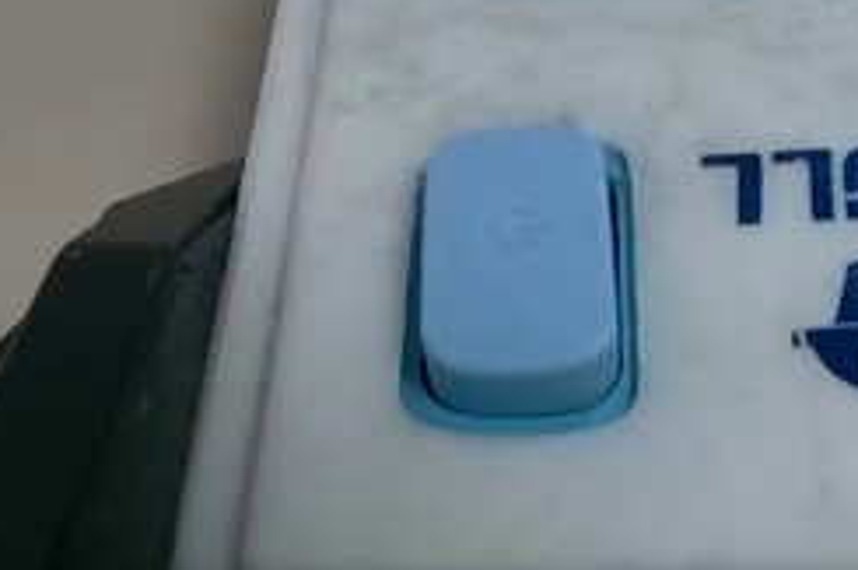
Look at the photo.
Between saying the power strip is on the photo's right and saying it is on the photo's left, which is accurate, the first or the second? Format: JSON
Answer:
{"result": "the first"}
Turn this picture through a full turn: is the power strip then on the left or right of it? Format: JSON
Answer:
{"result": "right"}
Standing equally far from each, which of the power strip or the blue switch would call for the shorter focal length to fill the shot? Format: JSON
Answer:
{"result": "the power strip"}
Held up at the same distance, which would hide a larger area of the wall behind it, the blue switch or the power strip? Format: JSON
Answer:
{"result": "the power strip"}
